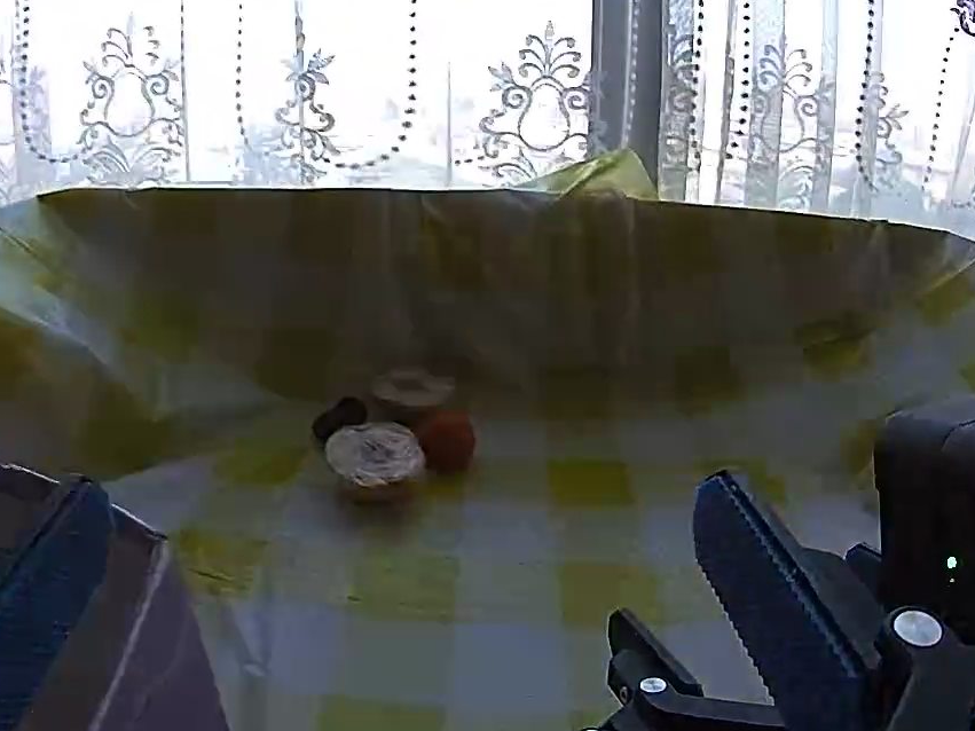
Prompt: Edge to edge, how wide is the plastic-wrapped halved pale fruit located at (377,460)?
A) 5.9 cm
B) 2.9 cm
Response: A

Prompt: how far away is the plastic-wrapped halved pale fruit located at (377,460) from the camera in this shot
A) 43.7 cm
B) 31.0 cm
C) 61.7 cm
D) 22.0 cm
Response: A

